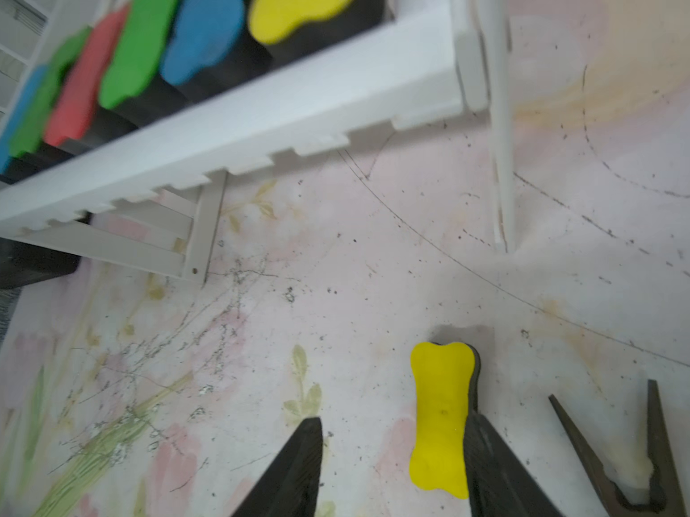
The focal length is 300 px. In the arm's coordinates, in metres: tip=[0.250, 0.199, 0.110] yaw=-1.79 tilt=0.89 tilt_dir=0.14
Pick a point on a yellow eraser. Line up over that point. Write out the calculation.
Yellow eraser: pixel (446, 366)
Where the gripper would land: (447, 412)
Offset right in the picture ≈ 0.000 m
Offset up in the picture ≈ 0.022 m
Picture right, in the arm's axes = (cos(yaw), sin(yaw)) = (cos(-1.79), sin(-1.79)) = (-0.217, -0.976)
Picture up, in the arm's axes = (-sin(yaw), cos(yaw)) = (0.976, -0.217)
Move = offset right × picture right + offset up × picture up = 0.000 × (-0.217, -0.976) + 0.022 × (0.976, -0.217) = (0.021, -0.005) m
Target = tip + move = (0.250, 0.199) + (0.021, -0.005) = (0.271, 0.194) m
Length of the move = √(0.021² + (-0.005)²) = 0.022 m
Already lined up (within 0.02 m)? 0.022 ≥ 0.02, so no
